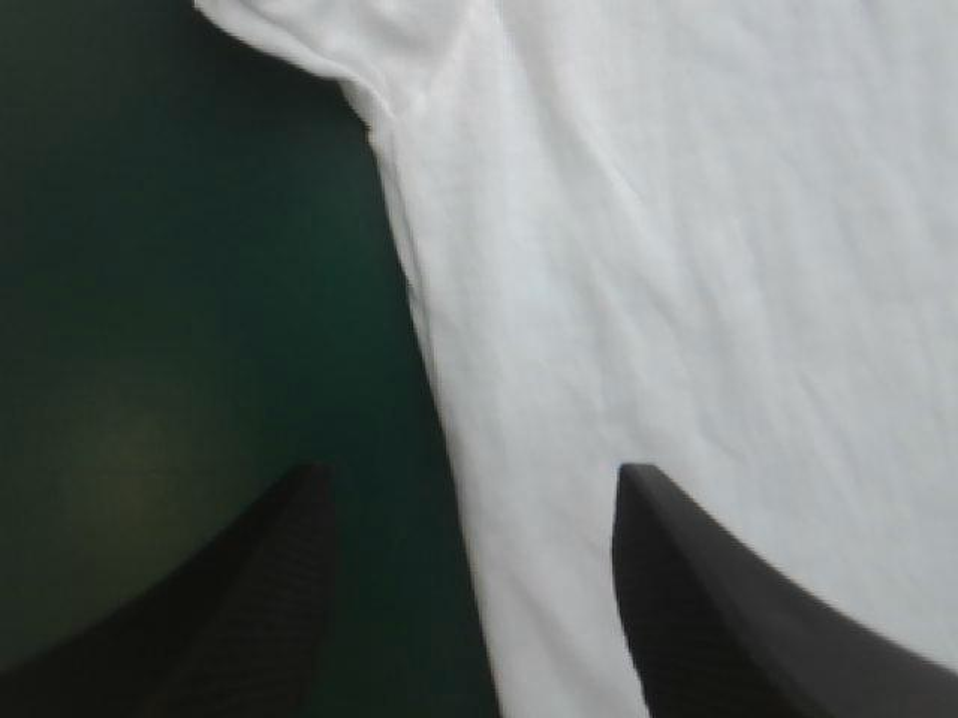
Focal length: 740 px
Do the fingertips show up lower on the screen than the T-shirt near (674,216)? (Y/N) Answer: Y
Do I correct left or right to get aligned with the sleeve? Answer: left
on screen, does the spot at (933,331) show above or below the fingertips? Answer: above
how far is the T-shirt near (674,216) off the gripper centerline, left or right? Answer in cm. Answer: right by 4.7 centimetres
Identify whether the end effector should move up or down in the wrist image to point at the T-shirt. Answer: up
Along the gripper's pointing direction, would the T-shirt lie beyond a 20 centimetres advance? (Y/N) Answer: N
